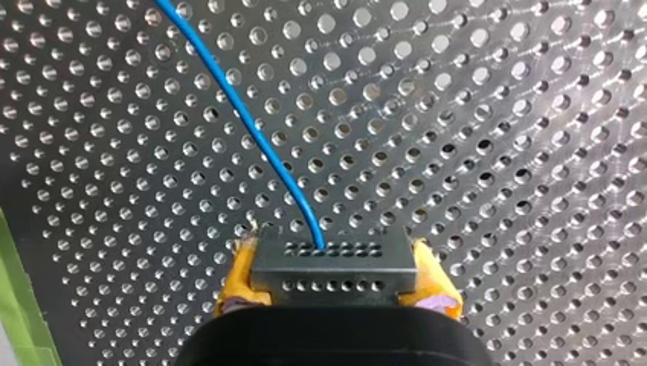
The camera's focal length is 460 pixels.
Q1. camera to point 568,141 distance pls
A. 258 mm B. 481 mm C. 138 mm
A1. A.

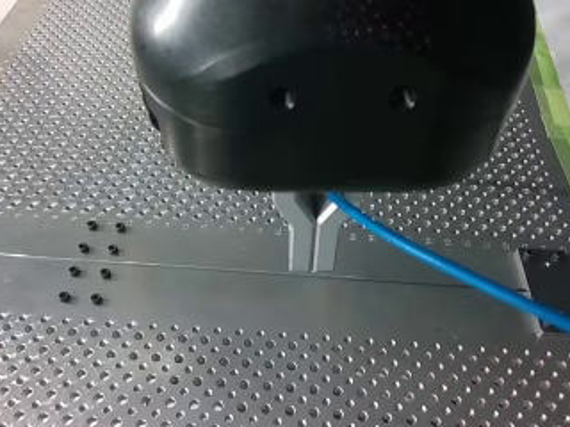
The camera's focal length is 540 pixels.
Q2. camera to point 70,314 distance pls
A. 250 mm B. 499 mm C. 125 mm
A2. B.

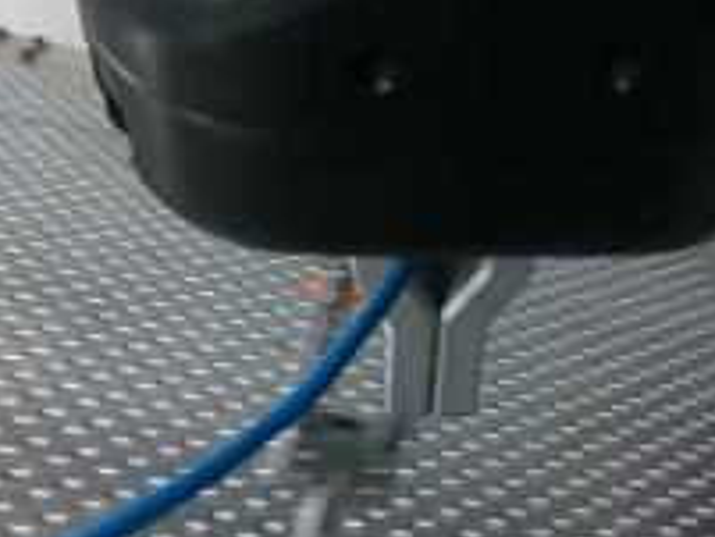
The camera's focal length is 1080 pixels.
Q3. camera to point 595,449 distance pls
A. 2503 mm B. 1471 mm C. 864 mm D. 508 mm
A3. D.

